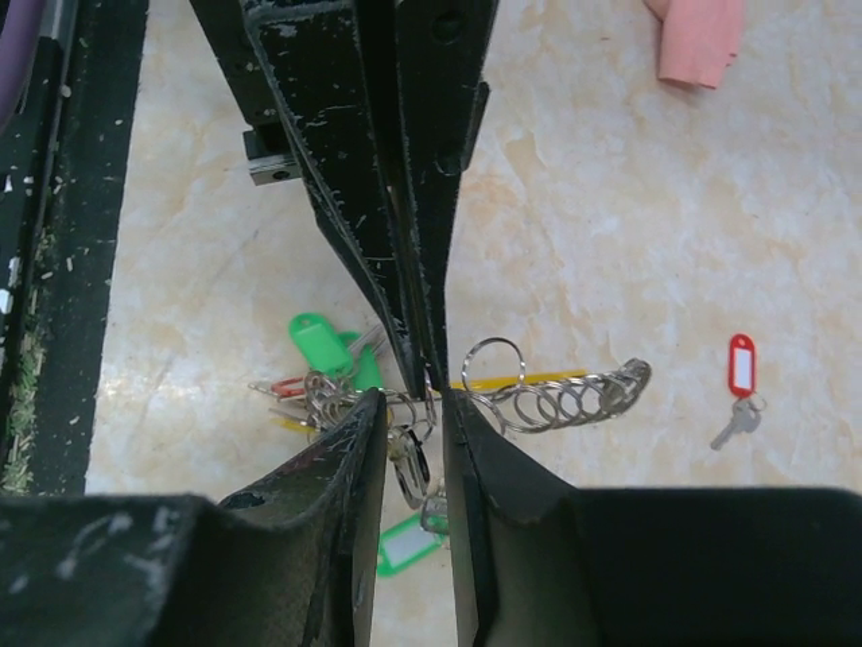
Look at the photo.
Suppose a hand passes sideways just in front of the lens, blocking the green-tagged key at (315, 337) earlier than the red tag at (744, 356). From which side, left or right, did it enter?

left

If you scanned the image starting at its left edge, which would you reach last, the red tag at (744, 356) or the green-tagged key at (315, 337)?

the red tag

